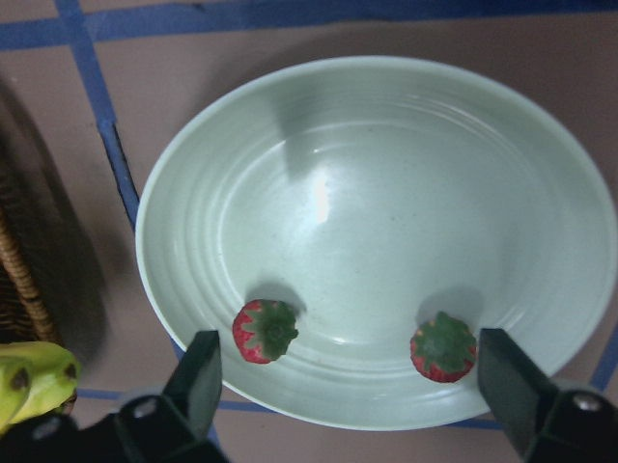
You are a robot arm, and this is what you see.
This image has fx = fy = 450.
Tell me the along-axis distance from the gripper's tips to the strawberry @ column 263, row 327. Answer in cm.
5.0 cm
Is the strawberry @ column 263, row 327 further left than the gripper is?
yes
